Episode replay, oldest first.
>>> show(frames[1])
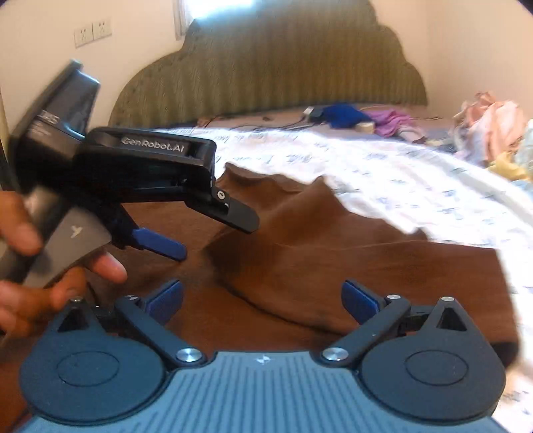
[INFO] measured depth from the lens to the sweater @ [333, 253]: 0.225 m
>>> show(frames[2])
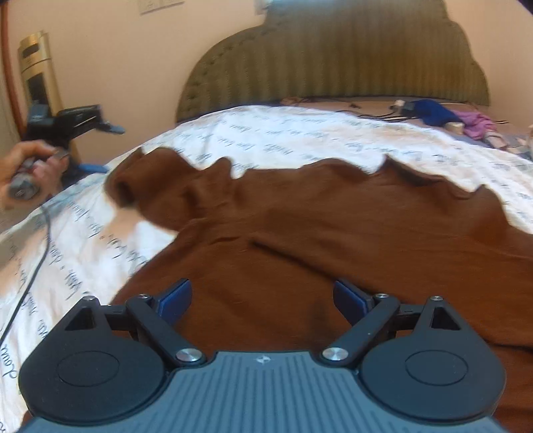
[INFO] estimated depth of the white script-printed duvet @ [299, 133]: 0.410 m
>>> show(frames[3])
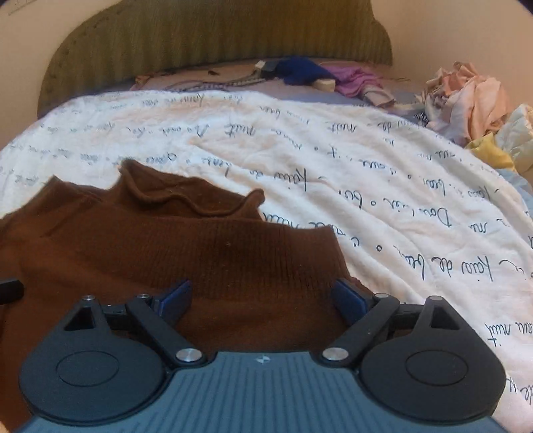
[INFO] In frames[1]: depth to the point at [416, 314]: 0.077 m
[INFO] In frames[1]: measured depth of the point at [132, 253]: 0.243 m
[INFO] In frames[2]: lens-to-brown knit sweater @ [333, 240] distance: 0.217 m
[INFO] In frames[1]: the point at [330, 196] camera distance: 0.280 m
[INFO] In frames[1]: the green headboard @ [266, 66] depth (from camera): 0.959 m
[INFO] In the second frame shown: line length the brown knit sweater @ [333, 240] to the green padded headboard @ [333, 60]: 0.954 m
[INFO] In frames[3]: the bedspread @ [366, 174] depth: 0.260 m
